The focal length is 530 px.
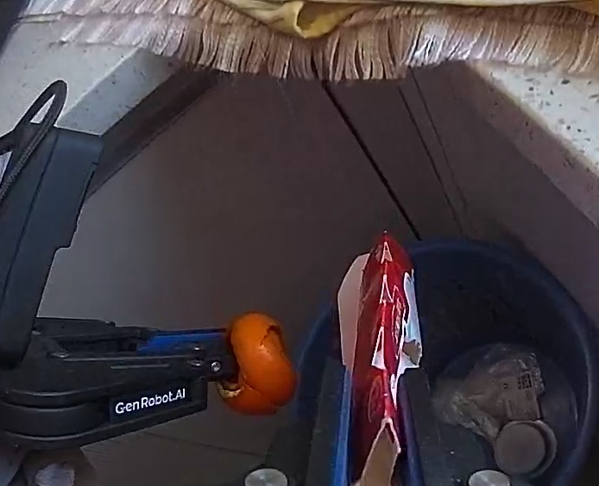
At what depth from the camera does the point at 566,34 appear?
15.5cm

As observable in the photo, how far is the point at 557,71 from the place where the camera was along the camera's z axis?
154 millimetres

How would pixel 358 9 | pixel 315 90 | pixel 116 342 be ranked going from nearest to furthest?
1. pixel 358 9
2. pixel 116 342
3. pixel 315 90

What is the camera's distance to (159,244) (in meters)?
0.427

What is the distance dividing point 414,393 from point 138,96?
0.262 meters

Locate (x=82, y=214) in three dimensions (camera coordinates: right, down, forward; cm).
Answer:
(-16.1, -2.1, 36.9)

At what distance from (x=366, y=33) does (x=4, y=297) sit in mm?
174

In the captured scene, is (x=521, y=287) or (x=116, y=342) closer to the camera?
(x=116, y=342)

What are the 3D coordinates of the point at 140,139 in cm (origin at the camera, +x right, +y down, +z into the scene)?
(-11.1, -7.1, 35.0)

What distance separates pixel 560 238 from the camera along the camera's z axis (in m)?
0.288

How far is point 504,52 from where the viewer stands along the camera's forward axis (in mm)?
165

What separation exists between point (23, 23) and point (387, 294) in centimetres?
45.7

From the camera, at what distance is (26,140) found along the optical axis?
15.3cm

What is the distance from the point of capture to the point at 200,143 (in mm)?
377

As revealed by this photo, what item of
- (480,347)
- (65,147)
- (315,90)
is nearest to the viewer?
(65,147)

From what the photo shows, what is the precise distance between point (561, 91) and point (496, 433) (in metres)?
0.470

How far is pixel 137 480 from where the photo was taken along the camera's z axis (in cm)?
76.3

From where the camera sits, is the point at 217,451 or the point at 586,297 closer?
the point at 586,297

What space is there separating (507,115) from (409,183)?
0.353 m

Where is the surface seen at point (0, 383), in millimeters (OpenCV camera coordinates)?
(-91, 42, 138)

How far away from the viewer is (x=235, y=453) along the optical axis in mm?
849

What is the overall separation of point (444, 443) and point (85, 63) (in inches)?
12.21

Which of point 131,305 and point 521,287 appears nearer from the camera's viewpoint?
point 521,287
